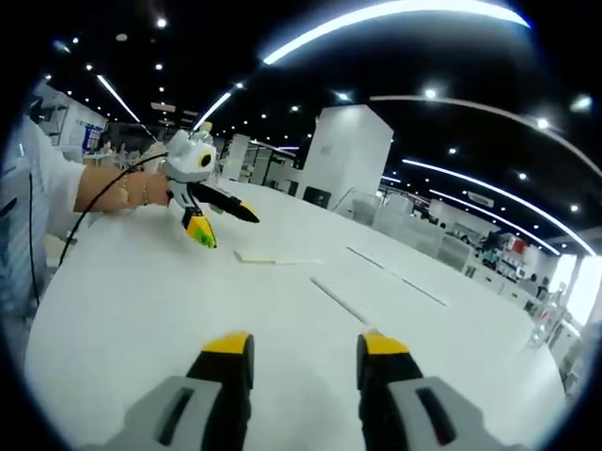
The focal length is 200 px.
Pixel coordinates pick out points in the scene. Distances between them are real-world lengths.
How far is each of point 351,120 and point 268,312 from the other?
10.752 feet

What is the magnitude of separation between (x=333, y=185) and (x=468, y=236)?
4867mm

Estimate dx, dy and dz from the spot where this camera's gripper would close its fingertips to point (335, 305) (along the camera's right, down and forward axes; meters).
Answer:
(0.028, 0.025, 0.103)

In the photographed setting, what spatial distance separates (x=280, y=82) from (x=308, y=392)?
391.6cm

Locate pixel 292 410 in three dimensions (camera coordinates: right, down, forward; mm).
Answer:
(-7, 107, 91)

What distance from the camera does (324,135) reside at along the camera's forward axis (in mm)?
3099

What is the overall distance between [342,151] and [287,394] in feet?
10.34

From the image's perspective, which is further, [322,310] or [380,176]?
[380,176]

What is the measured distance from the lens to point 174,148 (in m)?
0.24

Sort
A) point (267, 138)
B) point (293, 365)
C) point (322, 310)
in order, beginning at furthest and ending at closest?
point (267, 138) → point (322, 310) → point (293, 365)

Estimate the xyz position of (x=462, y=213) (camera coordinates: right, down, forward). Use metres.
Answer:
(4.770, -0.781, 4.498)

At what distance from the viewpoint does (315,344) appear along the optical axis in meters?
0.16

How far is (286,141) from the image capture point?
195.69 inches

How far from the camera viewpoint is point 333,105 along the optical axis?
3094 mm

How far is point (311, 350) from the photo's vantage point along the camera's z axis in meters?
0.15

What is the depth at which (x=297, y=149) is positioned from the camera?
16.101ft

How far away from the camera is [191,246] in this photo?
25.9 centimetres

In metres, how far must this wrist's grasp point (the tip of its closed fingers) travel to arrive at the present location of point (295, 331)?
0.06

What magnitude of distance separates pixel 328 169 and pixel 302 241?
9.278 ft

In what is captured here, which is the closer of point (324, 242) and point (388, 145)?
point (324, 242)

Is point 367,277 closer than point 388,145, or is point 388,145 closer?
point 367,277

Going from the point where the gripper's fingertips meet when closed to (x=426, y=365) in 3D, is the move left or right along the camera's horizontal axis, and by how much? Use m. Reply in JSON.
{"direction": "right", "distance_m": 0.119}

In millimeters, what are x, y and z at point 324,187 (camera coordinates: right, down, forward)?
(339, -836, 3087)

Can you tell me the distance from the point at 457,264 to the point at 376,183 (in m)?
2.11

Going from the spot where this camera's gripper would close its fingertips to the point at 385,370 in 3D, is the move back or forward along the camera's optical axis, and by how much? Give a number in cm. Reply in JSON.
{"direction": "back", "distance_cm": 6.1}

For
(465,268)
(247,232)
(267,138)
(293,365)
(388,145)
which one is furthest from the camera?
(267,138)

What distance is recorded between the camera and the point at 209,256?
0.25 m
